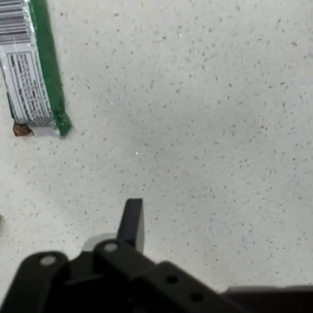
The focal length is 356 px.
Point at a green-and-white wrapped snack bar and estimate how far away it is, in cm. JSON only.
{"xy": [29, 68], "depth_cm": 27.6}
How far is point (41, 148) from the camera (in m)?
0.328
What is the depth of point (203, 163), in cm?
31.3
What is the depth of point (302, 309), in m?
0.090
